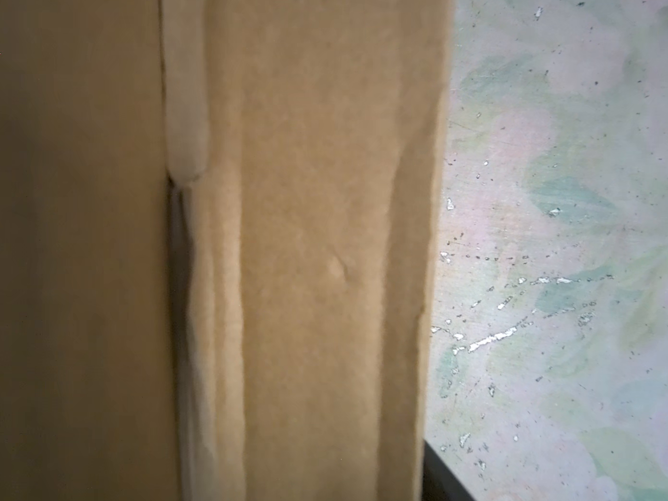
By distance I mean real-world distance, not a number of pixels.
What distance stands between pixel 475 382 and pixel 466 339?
0.029 metres

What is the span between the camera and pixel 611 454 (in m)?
0.227

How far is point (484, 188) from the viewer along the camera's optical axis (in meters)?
0.218

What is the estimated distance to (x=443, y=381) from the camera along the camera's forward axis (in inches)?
8.92

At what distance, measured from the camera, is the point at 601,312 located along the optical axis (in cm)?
22.2

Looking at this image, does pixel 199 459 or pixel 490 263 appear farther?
pixel 490 263

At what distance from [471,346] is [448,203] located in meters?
0.091

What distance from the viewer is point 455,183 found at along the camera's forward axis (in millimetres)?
218

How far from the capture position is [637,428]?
0.741 ft

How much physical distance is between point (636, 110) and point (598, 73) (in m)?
0.031

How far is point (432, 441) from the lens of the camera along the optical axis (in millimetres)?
229

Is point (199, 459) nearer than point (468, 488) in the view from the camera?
Yes

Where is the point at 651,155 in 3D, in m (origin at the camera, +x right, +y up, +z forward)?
(0.189, 0.053, 0.216)

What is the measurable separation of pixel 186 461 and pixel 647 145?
28.3 centimetres

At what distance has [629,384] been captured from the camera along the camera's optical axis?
224 millimetres

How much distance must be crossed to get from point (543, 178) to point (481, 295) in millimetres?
78

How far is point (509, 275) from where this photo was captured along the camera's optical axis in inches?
8.70

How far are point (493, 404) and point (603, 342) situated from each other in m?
0.078

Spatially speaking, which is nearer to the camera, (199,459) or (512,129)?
(199,459)

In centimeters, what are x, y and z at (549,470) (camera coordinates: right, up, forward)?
(14.6, -14.1, 22.9)

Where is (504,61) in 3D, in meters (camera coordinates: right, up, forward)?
(0.103, 0.107, 0.213)
